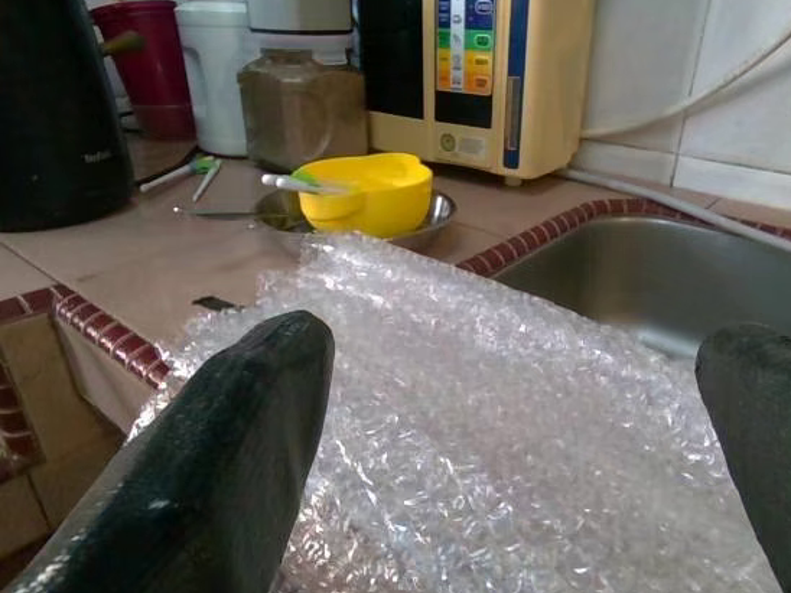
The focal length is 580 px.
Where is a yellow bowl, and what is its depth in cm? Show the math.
Location: (386, 205)
Opposite edges: (299, 195), (430, 195)
Size in pixels = 430 - 299 = 131 px
Physical size ≈ 10.2 cm
Depth = focal length * physical size / size in pixels = 580 * 10.2 / 131 = 45.2 cm
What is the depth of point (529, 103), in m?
0.562
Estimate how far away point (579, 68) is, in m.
0.616
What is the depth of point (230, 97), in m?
0.676
